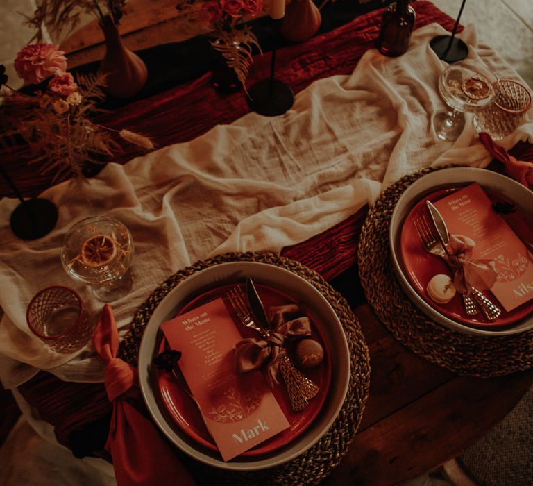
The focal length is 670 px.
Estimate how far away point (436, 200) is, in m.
1.128
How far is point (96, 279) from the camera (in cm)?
104.3
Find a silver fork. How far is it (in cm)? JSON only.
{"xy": [440, 252], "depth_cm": 106.8}
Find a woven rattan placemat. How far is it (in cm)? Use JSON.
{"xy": [352, 403], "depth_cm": 97.4}
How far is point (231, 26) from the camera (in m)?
1.149
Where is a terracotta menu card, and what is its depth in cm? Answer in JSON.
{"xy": [219, 382], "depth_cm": 96.1}
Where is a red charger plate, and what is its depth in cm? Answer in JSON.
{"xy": [189, 406], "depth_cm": 96.3}
